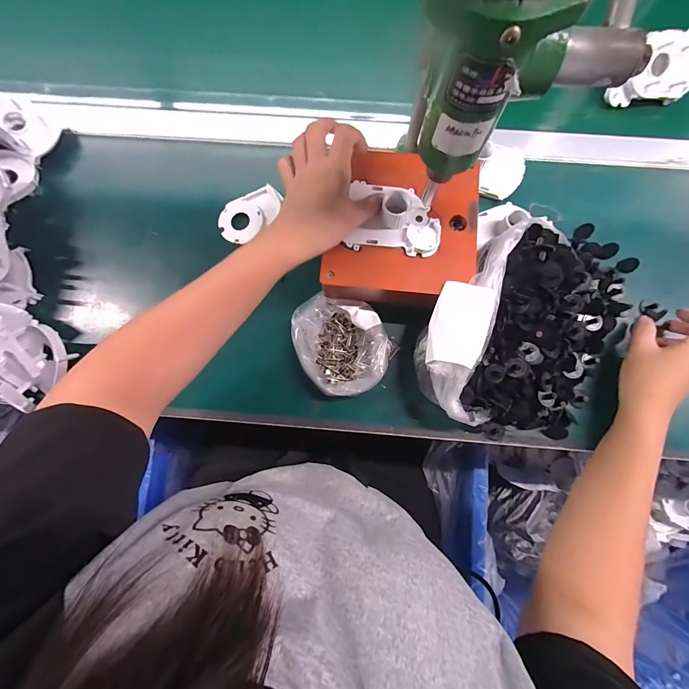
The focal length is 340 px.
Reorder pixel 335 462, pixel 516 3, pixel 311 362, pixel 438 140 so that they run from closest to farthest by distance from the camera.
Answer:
pixel 516 3 < pixel 438 140 < pixel 311 362 < pixel 335 462

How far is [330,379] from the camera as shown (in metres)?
0.369

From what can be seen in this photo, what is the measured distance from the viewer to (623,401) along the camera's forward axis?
1.143ft

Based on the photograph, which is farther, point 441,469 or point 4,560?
point 441,469

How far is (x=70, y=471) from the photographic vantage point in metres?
0.213

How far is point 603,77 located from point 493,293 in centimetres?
16.3

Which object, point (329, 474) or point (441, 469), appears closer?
point (329, 474)

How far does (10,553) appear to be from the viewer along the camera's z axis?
6.69 inches

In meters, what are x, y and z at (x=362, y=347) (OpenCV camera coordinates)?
(0.020, 0.003, 0.379)

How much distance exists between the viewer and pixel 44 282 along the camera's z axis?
16.22 inches

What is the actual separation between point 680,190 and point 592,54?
36.7 centimetres

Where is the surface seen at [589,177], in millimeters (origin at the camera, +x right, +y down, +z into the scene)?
(317, -216, 442)

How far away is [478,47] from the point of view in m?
0.160

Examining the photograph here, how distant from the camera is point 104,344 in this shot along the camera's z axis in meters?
0.274

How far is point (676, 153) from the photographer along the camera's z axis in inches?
16.77

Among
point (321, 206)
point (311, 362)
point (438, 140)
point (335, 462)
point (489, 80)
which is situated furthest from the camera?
point (335, 462)

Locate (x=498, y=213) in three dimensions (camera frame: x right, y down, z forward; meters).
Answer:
(0.182, -0.154, 0.403)

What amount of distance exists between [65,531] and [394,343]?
1.018 ft

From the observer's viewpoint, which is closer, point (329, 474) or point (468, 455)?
point (329, 474)

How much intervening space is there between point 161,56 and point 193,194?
42.1 cm

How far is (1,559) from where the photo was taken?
0.547 feet

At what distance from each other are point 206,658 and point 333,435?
342 mm

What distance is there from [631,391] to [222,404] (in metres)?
0.427
